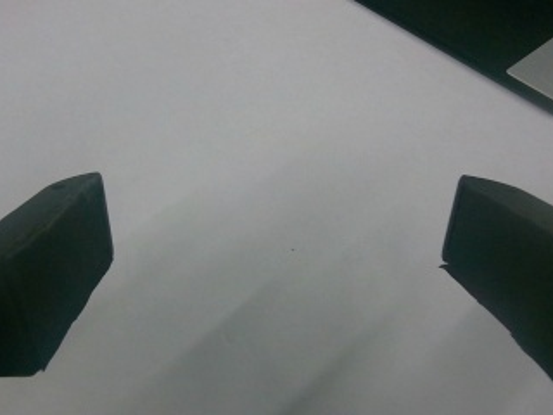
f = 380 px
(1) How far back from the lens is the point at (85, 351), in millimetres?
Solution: Roughly 123 mm.
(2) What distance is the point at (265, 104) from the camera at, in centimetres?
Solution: 18.2 cm, roughly.
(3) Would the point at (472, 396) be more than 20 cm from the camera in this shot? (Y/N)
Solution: N
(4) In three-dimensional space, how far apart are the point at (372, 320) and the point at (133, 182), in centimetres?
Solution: I'd say 11.1 cm.
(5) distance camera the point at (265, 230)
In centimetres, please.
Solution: It's roughly 14.6 cm from the lens.
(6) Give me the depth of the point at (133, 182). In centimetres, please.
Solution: It's about 16.0 cm away.
